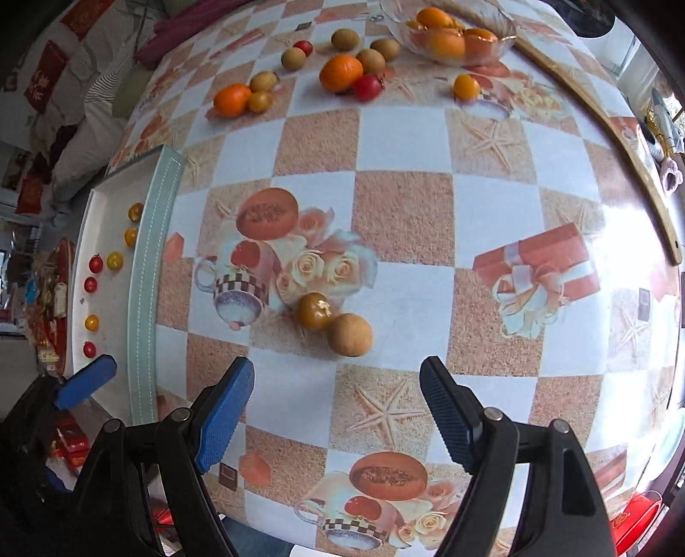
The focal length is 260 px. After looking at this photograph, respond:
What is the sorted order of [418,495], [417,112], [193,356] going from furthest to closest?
[193,356] → [417,112] → [418,495]

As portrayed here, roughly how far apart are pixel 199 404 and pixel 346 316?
3.47 inches

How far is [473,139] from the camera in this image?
0.146 meters

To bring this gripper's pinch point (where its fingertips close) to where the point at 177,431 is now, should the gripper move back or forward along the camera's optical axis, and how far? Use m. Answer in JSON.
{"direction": "back", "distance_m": 0.068}

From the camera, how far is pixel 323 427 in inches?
6.21

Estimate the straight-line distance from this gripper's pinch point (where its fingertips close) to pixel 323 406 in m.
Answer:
0.049

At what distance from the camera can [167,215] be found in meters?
0.208

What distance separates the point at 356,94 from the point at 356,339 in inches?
7.12

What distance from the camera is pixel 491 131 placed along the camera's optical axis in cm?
14.2

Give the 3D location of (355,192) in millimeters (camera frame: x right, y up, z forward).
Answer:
(13, 66, 166)

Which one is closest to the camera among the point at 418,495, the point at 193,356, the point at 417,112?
the point at 418,495

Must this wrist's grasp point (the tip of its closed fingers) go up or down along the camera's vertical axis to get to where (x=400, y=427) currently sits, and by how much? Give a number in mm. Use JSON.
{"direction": "down", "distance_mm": 47}

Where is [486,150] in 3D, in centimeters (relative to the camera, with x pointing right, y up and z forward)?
(10.5, 10.0, 14.3)

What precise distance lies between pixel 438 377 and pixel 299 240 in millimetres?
124

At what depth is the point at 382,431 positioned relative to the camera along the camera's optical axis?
14.8 cm

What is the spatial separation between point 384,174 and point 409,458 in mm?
187

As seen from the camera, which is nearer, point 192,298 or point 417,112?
point 417,112

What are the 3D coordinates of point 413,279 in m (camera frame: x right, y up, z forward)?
(0.046, 0.008, 0.152)

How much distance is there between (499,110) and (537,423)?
0.755ft

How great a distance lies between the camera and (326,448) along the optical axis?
0.511ft

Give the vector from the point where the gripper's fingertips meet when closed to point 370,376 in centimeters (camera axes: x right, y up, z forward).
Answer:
(1.9, -1.4, 2.4)

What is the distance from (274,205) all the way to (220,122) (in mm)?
138

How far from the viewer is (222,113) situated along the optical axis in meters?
0.190

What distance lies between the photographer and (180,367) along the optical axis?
0.643 feet

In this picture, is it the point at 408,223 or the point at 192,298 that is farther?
the point at 192,298

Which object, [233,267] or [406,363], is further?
[233,267]

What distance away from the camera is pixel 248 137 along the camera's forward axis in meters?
0.198
